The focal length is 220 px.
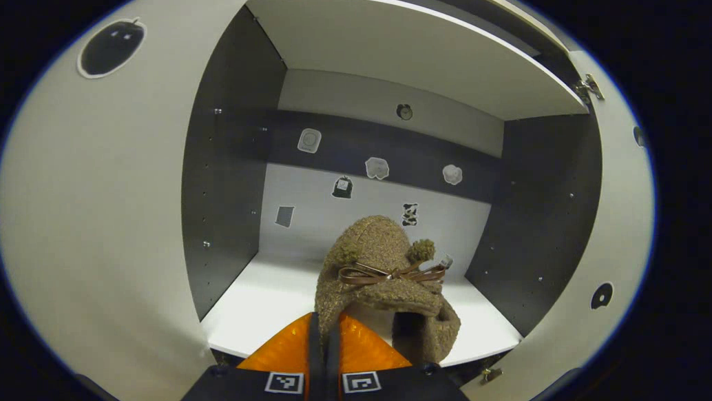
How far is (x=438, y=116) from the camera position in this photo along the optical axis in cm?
38.3

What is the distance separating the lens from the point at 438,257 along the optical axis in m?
0.454

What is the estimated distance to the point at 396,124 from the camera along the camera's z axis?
387mm

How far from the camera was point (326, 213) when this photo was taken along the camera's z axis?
41.1cm

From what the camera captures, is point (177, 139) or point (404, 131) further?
point (404, 131)

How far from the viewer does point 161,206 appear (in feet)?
0.364

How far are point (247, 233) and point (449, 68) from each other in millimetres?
487

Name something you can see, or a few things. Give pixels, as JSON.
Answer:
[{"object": "bow", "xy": [394, 274]}]

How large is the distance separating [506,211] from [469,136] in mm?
190

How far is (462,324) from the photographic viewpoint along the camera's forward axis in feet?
0.862

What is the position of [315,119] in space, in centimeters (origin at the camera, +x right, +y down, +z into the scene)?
(-7.0, -16.9, 37.4)

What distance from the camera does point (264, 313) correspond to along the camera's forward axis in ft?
0.779

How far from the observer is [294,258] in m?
0.419

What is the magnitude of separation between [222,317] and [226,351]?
0.191ft

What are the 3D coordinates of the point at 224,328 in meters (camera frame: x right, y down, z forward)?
(-0.150, 0.173, 0.183)

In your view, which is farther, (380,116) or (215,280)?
(380,116)

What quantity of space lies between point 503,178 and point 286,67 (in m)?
0.524

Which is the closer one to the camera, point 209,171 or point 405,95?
point 209,171
